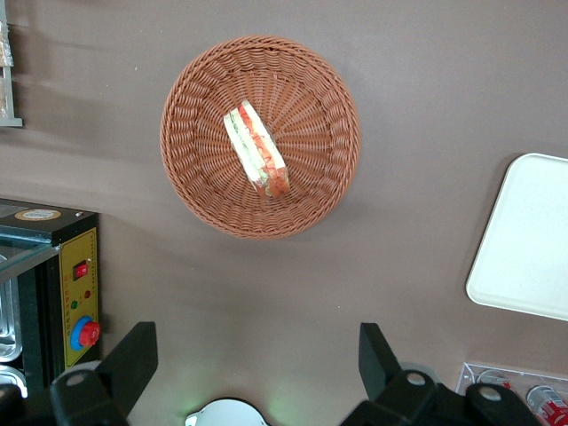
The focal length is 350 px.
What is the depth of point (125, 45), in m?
0.530
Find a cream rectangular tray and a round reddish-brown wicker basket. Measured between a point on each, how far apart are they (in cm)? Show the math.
Cream rectangular tray: at (528, 240), depth ~ 57.1 cm
Round reddish-brown wicker basket: at (190, 97), depth ~ 51.3 cm
Offset in the image plane ~ 58.9 cm
Depth offset = 57.1 - 51.3 = 5.8 cm
Distance = sqrt(offset in the image plane**2 + depth offset**2) = sqrt(58.9**2 + 5.8**2) = 59.2 cm
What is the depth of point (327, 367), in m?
0.666
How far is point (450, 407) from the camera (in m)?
0.098
